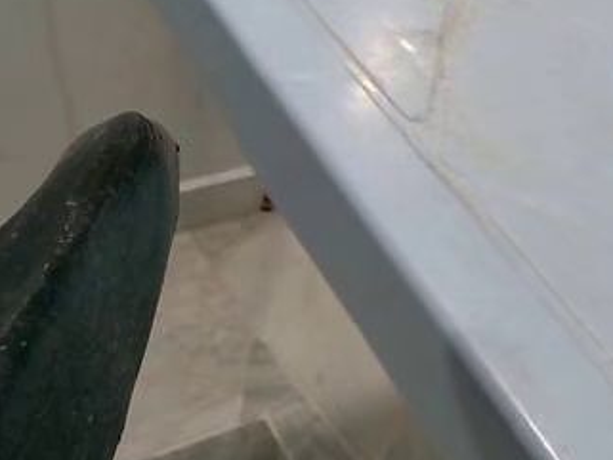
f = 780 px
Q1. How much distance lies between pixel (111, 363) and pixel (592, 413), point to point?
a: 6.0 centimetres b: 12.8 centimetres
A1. b

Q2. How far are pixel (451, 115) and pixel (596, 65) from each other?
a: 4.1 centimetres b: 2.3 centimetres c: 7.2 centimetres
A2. c

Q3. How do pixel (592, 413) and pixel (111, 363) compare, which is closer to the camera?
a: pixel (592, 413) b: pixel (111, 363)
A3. b

